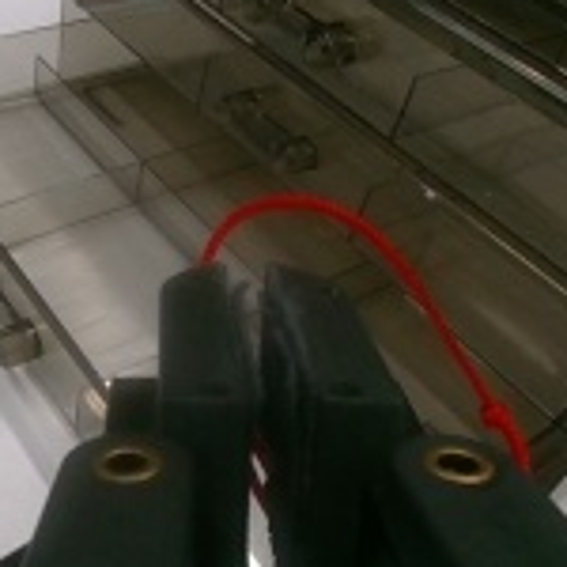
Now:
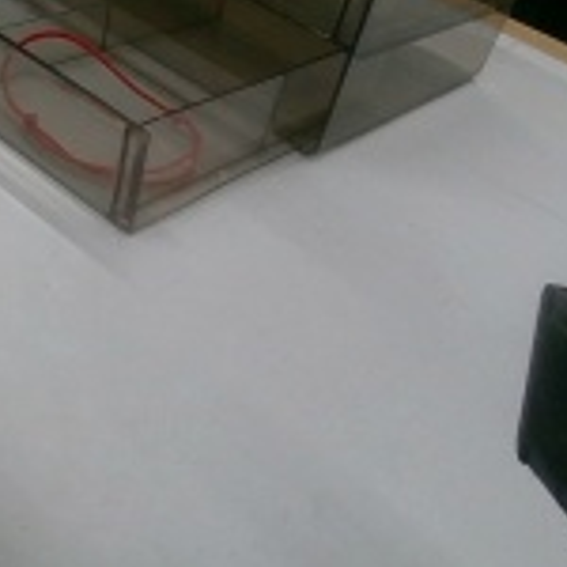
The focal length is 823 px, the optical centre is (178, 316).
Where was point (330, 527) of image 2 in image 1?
out of view
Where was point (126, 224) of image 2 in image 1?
out of view
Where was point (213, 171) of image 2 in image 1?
out of view
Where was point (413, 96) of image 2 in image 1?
out of view
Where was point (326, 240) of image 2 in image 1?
out of view
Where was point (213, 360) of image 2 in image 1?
out of view
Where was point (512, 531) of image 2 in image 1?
out of view
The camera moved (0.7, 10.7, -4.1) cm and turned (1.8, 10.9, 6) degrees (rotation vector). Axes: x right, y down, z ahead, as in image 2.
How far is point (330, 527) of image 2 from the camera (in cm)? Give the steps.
Match in image 1: out of view, so can't triangulate
Estimated depth ≈ 15.9 cm
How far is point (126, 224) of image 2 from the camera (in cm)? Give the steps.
Match in image 1: out of view, so can't triangulate
Estimated depth ≈ 21.3 cm
